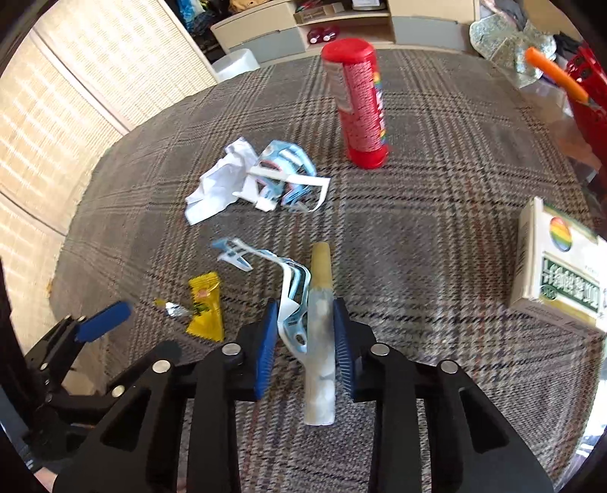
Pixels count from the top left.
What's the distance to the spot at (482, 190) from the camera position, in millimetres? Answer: 124
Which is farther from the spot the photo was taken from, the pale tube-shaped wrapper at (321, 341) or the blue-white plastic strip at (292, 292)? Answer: blue-white plastic strip
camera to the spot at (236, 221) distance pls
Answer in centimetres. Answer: 17.8
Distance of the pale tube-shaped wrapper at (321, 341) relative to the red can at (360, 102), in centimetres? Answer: 12.7
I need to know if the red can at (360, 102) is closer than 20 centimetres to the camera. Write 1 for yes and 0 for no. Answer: 1
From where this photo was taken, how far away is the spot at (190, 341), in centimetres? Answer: 15.1
